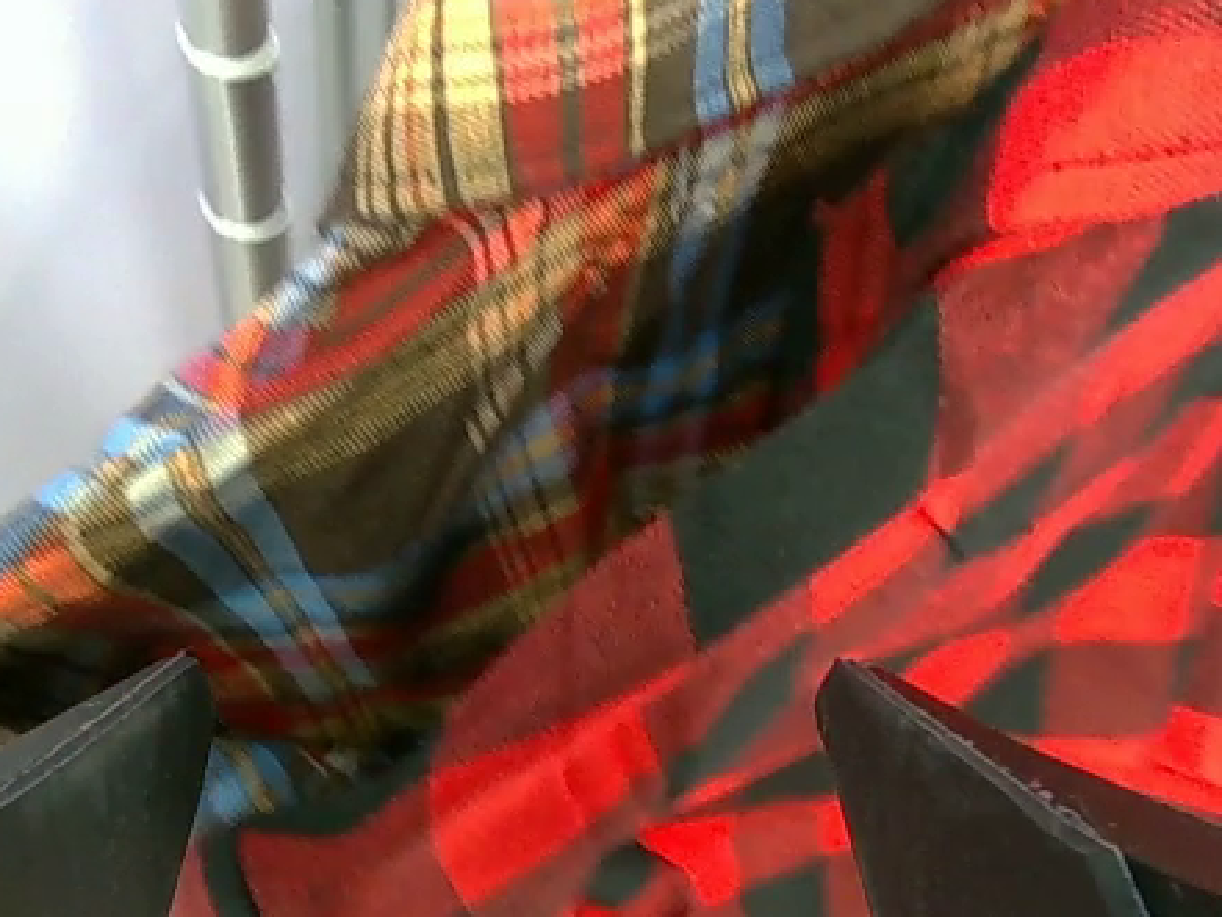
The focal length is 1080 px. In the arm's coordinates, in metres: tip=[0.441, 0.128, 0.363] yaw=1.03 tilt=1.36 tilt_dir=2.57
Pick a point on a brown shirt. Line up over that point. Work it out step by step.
Brown shirt: at (475, 242)
Spot straight below the gripper: (496, 768)
Gap right in the picture ≈ -0.009 m
Gap up in the picture ≈ 0.077 m
Picture right, in the arm's axes = (cos(yaw), sin(yaw)) = (cos(1.03), sin(1.03)) = (0.515, 0.857)
Picture up, in the arm's axes = (-sin(yaw), cos(yaw)) = (-0.857, 0.515)
Move = gap right × picture right + gap up × picture up = -0.009 × (0.515, 0.857) + 0.077 × (-0.857, 0.515) = (-0.071, 0.032) m
New position = tip + move = (0.441, 0.128) + (-0.071, 0.032) = (0.370, 0.160) m
Distance to move = √((-0.071)² + 0.032²) = 0.078 m
Lined up before the move (within 0.02 m)? 0.078 ≥ 0.02, so no
